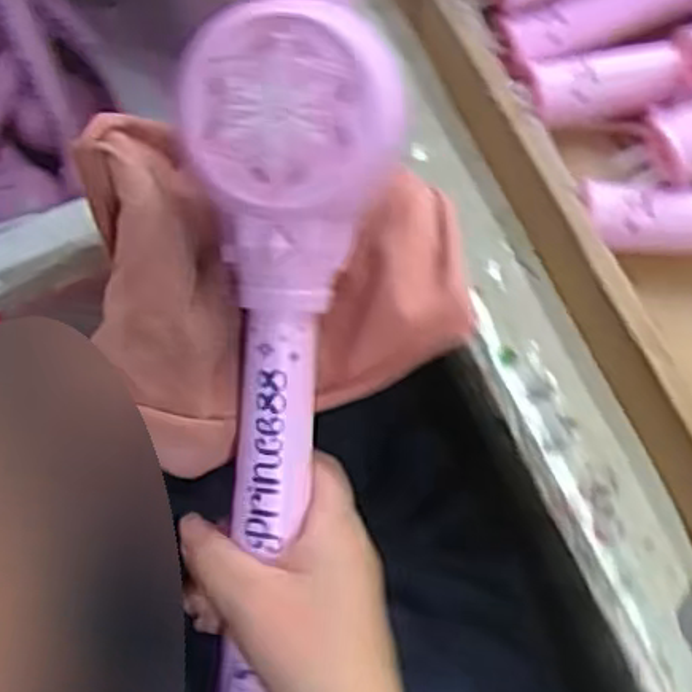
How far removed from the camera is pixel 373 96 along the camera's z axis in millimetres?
333

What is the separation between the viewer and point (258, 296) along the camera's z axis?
1.165ft

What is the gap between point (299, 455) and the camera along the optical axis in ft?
1.21

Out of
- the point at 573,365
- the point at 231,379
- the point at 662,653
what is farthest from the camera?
the point at 573,365

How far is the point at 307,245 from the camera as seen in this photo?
1.141 feet

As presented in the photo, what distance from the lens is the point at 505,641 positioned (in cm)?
54.3

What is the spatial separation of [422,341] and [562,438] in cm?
15.5

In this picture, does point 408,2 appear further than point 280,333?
Yes

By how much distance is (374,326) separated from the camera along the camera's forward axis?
0.37 metres

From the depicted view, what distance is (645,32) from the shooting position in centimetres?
53.7

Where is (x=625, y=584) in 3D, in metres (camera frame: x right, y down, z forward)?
(0.136, 0.116, 0.449)

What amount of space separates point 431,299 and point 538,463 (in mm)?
160

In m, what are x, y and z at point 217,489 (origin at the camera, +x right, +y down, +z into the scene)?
(-0.055, 0.061, 0.399)

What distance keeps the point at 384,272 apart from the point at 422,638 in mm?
261

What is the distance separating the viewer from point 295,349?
0.36 meters

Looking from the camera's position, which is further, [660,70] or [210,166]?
[660,70]

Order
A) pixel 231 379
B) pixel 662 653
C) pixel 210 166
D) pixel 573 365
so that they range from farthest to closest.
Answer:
pixel 573 365
pixel 662 653
pixel 231 379
pixel 210 166

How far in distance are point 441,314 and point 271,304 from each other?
0.213ft

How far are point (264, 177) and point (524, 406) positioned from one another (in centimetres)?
21.2

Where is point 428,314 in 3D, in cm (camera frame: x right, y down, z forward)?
(3.1, -1.2, 35.2)

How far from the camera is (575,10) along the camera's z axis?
533 millimetres

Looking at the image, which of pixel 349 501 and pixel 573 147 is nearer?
pixel 349 501
